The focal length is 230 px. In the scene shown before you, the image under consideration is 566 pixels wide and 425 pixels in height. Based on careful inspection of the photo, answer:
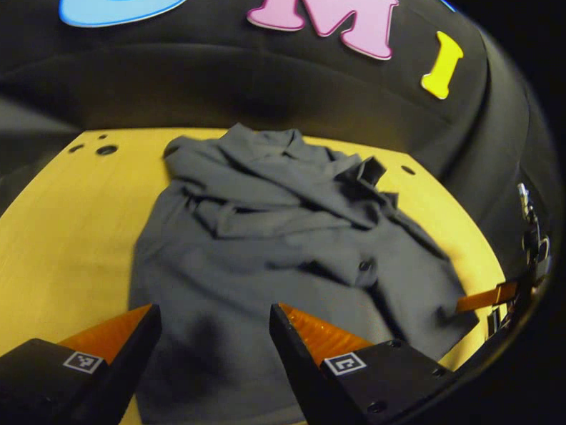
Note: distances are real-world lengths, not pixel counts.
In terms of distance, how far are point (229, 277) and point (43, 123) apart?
655 millimetres

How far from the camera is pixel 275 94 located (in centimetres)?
47.3

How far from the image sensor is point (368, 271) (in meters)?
0.253

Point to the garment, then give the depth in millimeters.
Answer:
[261, 260], 243 millimeters

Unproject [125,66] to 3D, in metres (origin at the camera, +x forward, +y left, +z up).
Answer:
(0.297, 0.296, 0.355)

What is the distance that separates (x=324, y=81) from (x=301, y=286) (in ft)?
1.624

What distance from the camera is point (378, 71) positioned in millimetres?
426

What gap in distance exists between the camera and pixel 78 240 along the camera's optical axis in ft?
0.656

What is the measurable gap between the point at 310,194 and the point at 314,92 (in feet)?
1.103

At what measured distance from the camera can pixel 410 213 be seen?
1.353 ft

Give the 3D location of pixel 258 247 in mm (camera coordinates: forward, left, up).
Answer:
(253, 27, -45)

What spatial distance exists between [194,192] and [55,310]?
0.244 meters

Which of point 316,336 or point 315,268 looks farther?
point 315,268

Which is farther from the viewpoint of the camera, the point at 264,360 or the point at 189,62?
the point at 189,62

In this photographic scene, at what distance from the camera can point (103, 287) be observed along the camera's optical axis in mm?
173

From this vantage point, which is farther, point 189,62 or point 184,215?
point 189,62

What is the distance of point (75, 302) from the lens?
14.5cm

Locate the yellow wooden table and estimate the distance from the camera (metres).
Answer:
(61, 245), 0.183 metres

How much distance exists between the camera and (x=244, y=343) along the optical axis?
0.176 m
